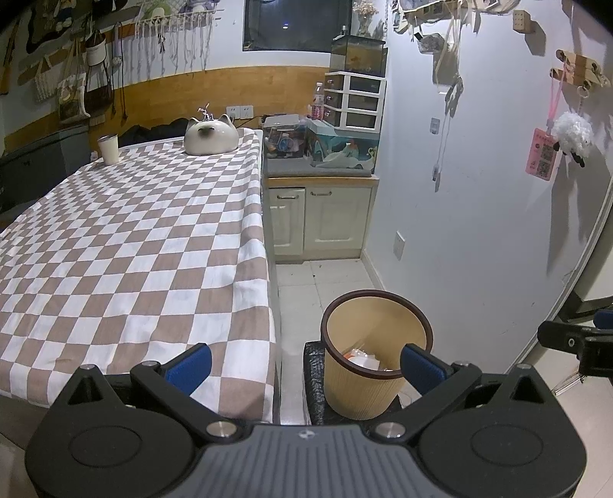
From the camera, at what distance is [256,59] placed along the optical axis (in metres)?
1.356

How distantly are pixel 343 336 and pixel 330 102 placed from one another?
3.755 ft

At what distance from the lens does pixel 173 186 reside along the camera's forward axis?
56.2 centimetres

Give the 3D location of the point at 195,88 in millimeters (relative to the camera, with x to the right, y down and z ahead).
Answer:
(-683, -1189, 1393)

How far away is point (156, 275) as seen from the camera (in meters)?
0.319

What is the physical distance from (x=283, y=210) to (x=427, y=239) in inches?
28.53

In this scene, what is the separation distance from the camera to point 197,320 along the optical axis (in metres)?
0.266

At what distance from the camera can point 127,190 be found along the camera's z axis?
0.556m

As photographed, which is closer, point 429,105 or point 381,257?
point 429,105

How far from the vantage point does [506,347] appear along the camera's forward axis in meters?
0.583

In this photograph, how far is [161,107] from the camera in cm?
141.3

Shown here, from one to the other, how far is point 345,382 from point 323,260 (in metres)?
1.121

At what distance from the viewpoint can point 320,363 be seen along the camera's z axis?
81.8cm

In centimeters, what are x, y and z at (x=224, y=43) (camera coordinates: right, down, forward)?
(-49.7, -144.3, 124.8)

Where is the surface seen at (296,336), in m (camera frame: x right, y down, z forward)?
(-0.041, 0.248, 1.219)

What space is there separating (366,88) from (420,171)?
523 millimetres

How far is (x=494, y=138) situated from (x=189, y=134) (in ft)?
2.856

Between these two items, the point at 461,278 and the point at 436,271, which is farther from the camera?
the point at 436,271

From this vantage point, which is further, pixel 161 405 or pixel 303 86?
pixel 303 86

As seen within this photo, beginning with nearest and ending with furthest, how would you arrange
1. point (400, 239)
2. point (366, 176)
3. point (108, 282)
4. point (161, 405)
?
point (161, 405) → point (108, 282) → point (400, 239) → point (366, 176)

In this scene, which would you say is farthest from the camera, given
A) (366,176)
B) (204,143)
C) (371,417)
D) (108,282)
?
(366,176)

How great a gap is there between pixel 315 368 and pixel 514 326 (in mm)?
565

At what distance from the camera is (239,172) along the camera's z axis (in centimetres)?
62.4
